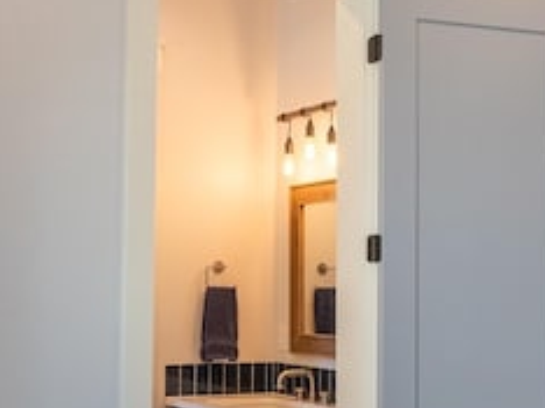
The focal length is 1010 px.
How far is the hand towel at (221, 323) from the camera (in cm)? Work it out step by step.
Edge pixels: (219, 285), (219, 360)
Physical size: about 34.4 cm
Size in the image = 360 - 285 = 75 px
Distance = focal length * physical size / size in the image = 1010 * 34.4 / 75 = 463.3 cm
